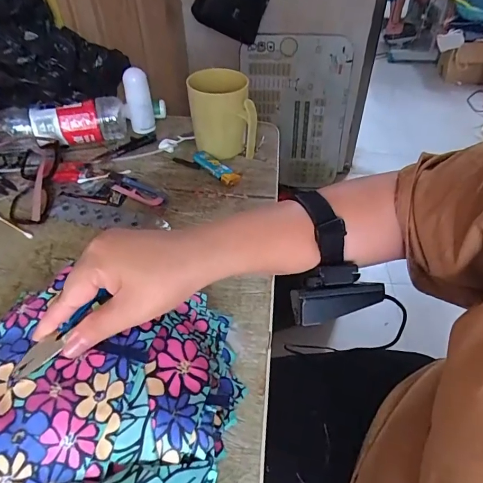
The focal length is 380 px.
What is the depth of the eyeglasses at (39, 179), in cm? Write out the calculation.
Edges: (49, 143), (24, 226)
Physical size ≈ 11.2 cm
Apparent size = √((49 − 24)² + (226 − 143)²) = 87 px
Distance = focal length × physical size / apparent size = 380 × 11.2 / 87 = 48.9 cm
